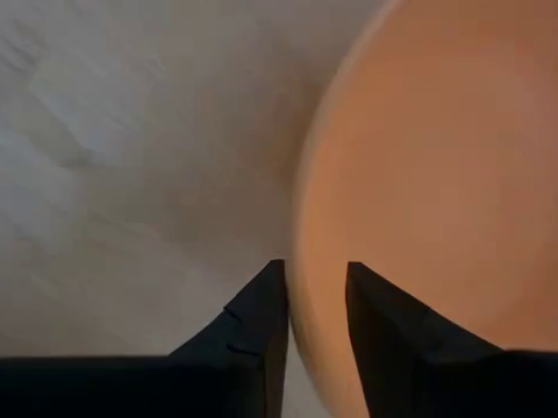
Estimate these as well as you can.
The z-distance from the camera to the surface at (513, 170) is 7 in.
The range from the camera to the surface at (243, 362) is 2 in.
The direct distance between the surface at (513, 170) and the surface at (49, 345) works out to 8 in.
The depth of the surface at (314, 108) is 6 in.
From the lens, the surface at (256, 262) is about 6 in away.
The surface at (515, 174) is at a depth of 7 in.
